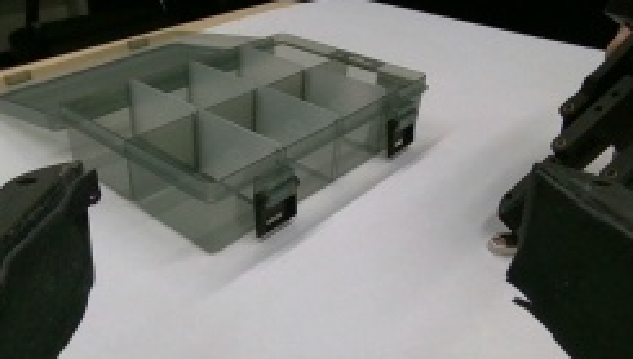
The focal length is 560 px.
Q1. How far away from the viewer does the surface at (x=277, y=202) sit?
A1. 0.279 m.

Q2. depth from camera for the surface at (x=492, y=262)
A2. 0.282 m.

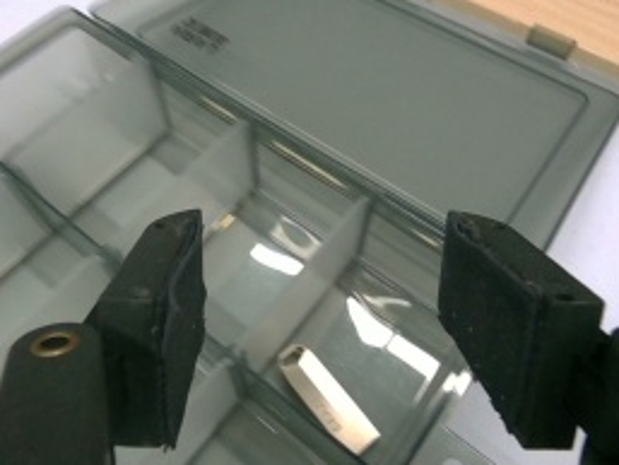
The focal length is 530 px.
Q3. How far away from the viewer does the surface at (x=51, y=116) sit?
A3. 0.213 m.

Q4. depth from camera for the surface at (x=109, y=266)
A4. 0.148 m.

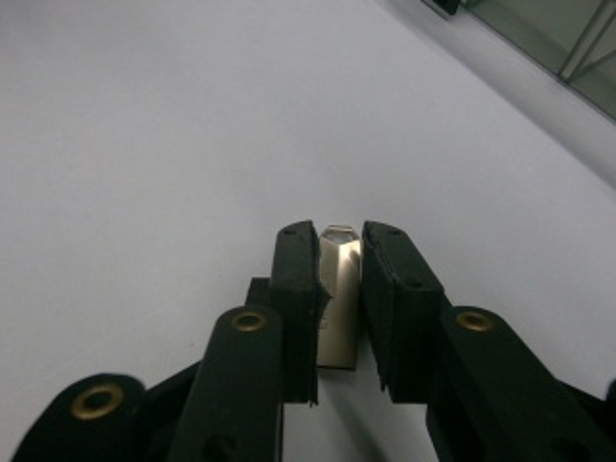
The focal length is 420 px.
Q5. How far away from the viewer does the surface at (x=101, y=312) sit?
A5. 0.114 m.

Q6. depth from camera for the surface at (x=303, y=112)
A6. 0.143 m.

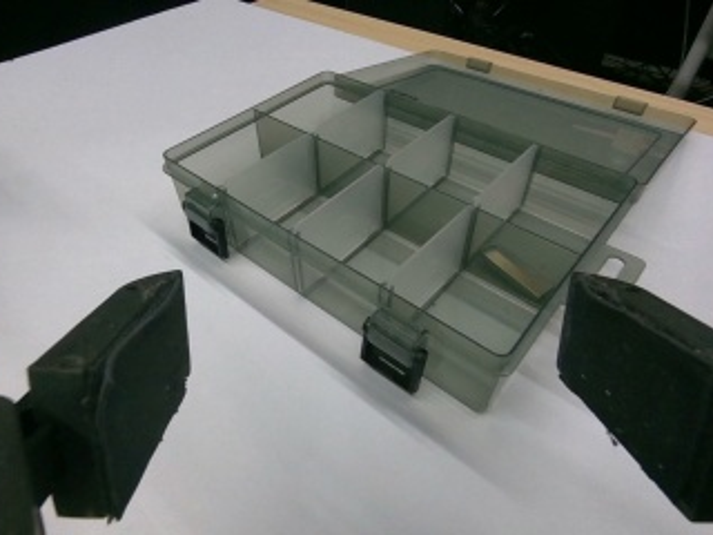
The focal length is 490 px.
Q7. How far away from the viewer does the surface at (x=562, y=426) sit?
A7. 0.187 m.

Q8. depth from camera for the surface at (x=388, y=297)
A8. 0.178 m.

